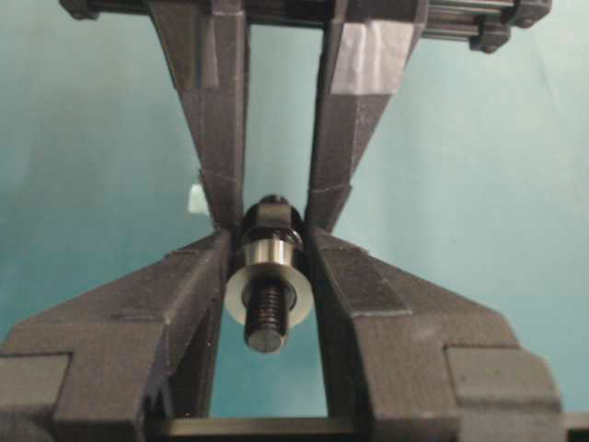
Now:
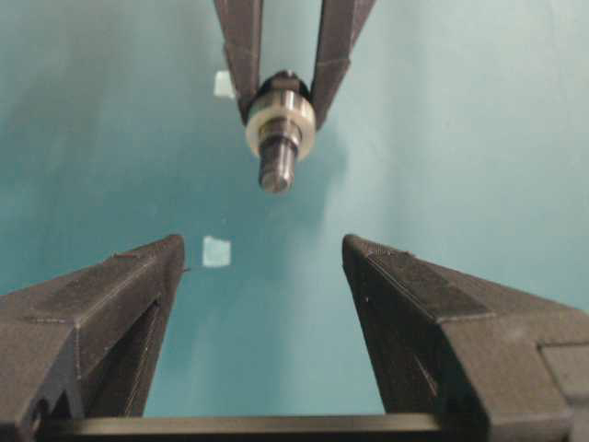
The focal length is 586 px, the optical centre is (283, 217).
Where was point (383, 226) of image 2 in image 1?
hidden
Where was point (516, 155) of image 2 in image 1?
[533, 267]
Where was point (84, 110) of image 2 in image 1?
[42, 227]
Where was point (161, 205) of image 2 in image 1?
hidden
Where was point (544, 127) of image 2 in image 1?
[560, 234]
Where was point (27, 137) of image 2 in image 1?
out of view
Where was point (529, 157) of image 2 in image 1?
[547, 269]
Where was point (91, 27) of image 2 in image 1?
[55, 132]
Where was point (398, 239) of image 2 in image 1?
hidden
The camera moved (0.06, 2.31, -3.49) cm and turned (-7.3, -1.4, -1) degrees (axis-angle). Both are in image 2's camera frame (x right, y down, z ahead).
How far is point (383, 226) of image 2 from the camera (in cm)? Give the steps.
Match in image 1: hidden, so can't triangulate
Depth by eye ≈ 28.8 cm
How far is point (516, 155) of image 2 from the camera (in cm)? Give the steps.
Match in image 1: (533, 267)
Lens distortion: small
Without the rotation = (533, 267) rotated by (7.3, 1.4, 1) degrees = (549, 197)
Parallax in y = 197 − 155 = 42 px
Pixels from centre = 197 − 217 = -20 px
Depth = (focal length × move down − pixels from centre × move ahead) / parallax = (586 × 2.31 − (-20) × (-3.49)) / 42 = (1353.66 − 69.8) / 42 = 1283.86 / 42 = 30.6 cm
